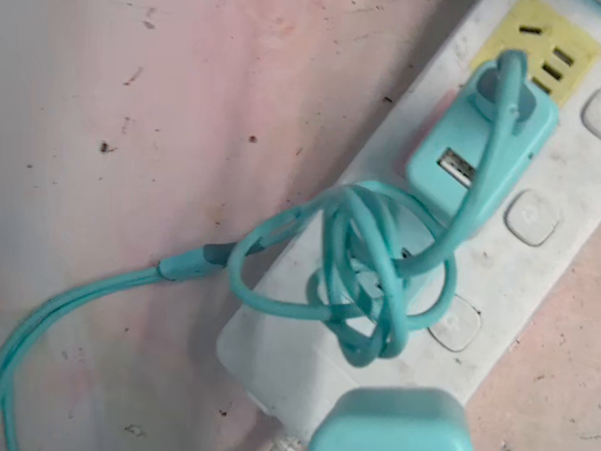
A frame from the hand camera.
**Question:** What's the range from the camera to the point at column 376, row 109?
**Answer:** About 0.225 m.

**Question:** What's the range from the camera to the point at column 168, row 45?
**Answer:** About 0.248 m.

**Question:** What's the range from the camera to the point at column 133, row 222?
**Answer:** About 0.245 m.

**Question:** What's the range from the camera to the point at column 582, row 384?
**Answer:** About 0.199 m.

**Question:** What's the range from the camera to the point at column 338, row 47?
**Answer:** About 0.230 m.

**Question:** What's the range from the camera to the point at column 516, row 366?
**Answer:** About 0.205 m.

